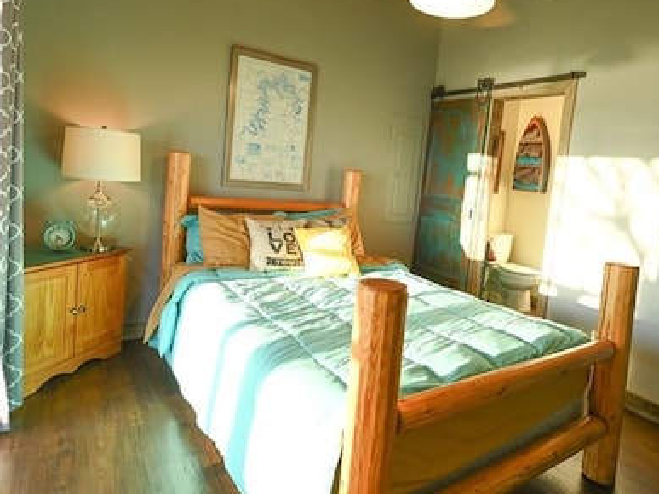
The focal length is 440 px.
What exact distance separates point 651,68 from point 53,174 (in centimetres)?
379

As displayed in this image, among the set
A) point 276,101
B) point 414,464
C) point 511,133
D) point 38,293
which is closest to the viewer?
point 414,464

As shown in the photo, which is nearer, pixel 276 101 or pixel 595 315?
pixel 595 315

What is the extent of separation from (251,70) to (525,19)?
218cm

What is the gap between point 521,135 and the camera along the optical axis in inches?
191

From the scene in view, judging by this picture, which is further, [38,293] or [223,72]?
[223,72]

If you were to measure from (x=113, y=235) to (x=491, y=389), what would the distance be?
8.70 feet

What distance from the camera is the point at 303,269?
2.93 meters

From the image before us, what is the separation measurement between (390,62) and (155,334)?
9.58 feet

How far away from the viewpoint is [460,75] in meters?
3.88

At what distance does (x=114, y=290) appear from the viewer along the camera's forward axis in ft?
9.44

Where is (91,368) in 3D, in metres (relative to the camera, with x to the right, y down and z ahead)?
(-1.41, 0.70, 2.82)

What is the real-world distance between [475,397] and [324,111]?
2807 mm

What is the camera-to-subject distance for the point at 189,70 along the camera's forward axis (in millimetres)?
3134

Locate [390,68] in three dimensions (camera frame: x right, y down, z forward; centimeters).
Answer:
(57, -163, 387)

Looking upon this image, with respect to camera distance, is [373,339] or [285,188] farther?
[285,188]

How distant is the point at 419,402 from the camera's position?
1.28 metres

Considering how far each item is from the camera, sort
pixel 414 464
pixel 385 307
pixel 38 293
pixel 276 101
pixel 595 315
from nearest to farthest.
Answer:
pixel 385 307 < pixel 414 464 < pixel 38 293 < pixel 595 315 < pixel 276 101

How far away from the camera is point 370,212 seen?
4.09m

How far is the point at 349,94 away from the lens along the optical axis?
374 cm

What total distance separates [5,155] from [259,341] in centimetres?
140

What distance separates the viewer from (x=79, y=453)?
2.07 m

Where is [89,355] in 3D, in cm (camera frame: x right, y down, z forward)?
(-141, 62, 280)
